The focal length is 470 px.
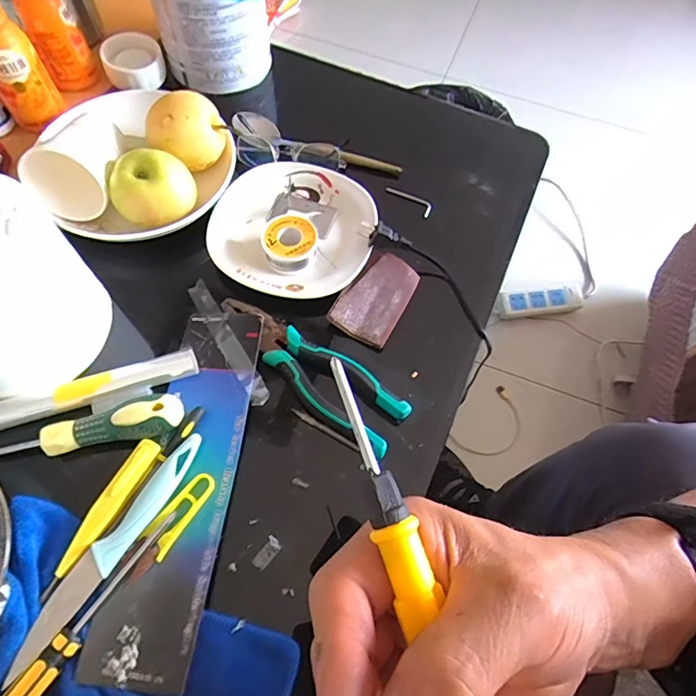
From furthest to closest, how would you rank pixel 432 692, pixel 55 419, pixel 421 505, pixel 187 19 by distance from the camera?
pixel 187 19 → pixel 55 419 → pixel 421 505 → pixel 432 692

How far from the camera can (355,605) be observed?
0.15 metres

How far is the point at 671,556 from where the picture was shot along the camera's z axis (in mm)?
202

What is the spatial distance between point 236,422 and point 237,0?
43.5 cm

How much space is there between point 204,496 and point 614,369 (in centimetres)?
80.7

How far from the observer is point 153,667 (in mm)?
325

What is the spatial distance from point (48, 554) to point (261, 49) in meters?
0.56

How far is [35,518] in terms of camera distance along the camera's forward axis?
359 mm

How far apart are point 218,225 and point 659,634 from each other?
44.6 cm

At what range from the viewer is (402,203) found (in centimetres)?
51.3

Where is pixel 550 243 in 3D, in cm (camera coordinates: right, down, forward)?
(46.6, -24.1, 108.6)

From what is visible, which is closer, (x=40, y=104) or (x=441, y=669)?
(x=441, y=669)

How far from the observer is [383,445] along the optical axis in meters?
0.39

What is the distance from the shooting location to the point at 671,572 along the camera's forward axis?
197 millimetres

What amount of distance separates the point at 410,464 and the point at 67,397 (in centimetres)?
28.9

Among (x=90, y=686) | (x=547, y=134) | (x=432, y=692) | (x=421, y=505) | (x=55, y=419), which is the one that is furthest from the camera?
(x=547, y=134)

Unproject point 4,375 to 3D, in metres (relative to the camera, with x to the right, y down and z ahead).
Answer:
(-0.259, 0.021, 0.356)

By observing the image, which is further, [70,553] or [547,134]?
[547,134]

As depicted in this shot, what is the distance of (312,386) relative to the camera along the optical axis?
40.8cm

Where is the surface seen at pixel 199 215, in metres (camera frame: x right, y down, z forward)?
(-0.147, -0.132, 0.470)

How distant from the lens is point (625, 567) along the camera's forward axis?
191 millimetres

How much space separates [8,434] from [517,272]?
1.15 meters
